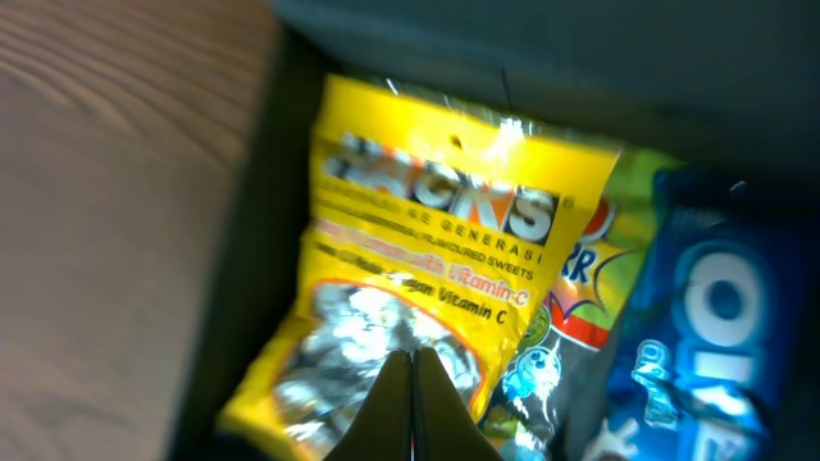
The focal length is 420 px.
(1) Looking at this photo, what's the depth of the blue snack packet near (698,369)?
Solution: 13.2 cm.
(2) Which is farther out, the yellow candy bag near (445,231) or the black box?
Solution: The yellow candy bag.
